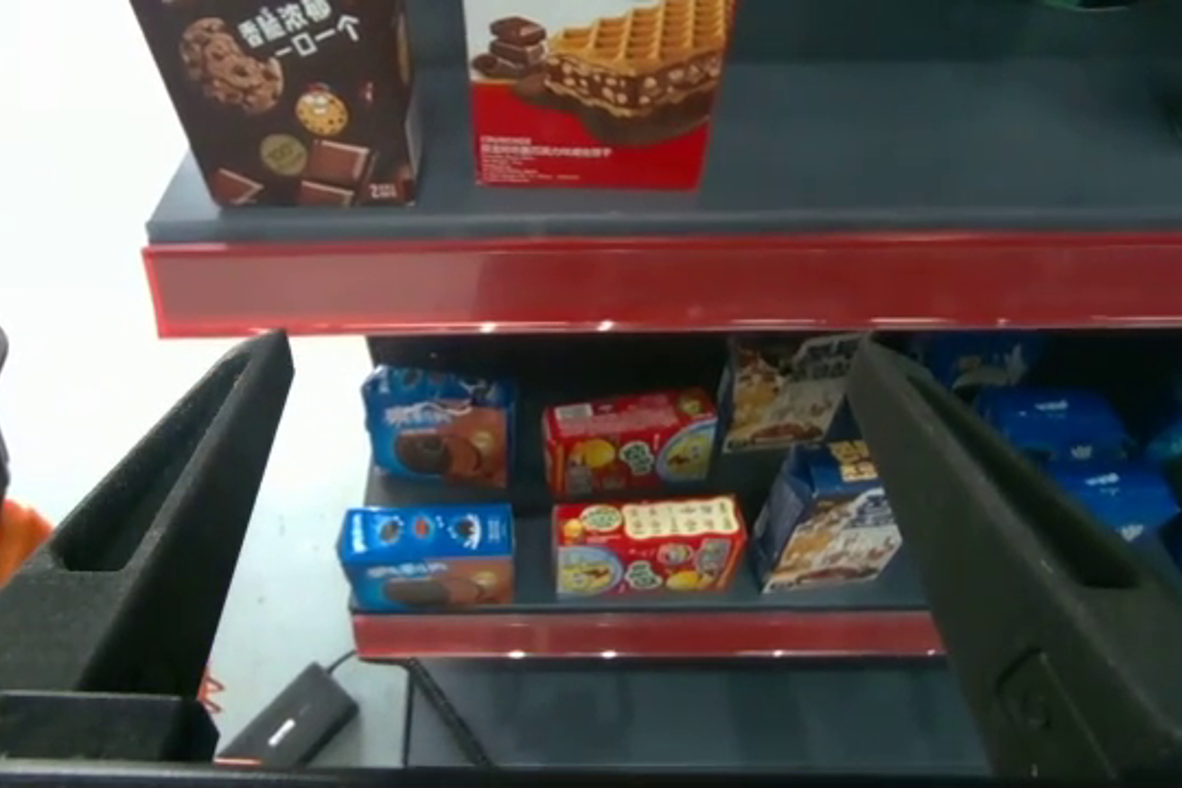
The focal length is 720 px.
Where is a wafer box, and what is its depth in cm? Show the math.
Location: (592, 68)
Edges: (473, 95), (716, 95)
Size in the image = 716 - 473 = 243 px
Actual size ≈ 9.3 cm
Distance = focal length × actual size / size in the image = 720 × 9.3 / 243 = 27.6 cm
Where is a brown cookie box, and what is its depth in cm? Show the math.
Location: (285, 68)
Edges: (174, 103), (414, 103)
Size in the image = 414 - 174 = 240 px
Actual size ≈ 9.1 cm
Distance = focal length × actual size / size in the image = 720 × 9.1 / 240 = 27.3 cm
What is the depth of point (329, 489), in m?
1.195
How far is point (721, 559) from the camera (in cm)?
55.9
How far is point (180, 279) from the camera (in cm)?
29.9
